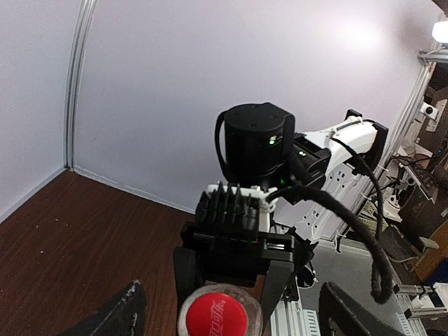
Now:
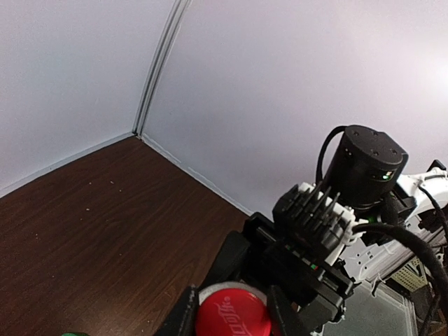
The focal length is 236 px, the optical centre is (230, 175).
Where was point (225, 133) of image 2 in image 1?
[149, 143]
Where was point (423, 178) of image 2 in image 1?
[335, 129]
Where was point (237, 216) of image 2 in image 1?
[183, 218]
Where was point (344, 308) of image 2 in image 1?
[313, 270]
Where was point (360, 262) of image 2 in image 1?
[309, 223]
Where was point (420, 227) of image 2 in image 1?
[354, 173]
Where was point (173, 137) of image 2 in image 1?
[104, 161]
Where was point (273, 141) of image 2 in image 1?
[195, 137]
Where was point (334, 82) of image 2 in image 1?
[239, 66]
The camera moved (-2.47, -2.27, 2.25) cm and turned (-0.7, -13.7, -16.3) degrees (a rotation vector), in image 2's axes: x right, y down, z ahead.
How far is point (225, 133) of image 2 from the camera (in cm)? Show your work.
Same point in image 1: (149, 143)
Lens distortion: small
Corrected for the turn = (149, 143) rotated by (0.7, 13.7, 16.3) degrees = (219, 129)
Disparity in x = 219 - 225 = -6 px, too small to triangulate
Depth by eye ~ 69.8 cm
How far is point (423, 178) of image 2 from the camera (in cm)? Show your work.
Same point in image 1: (335, 129)
Lens distortion: too large to triangulate
Depth by eye ~ 27.4 cm
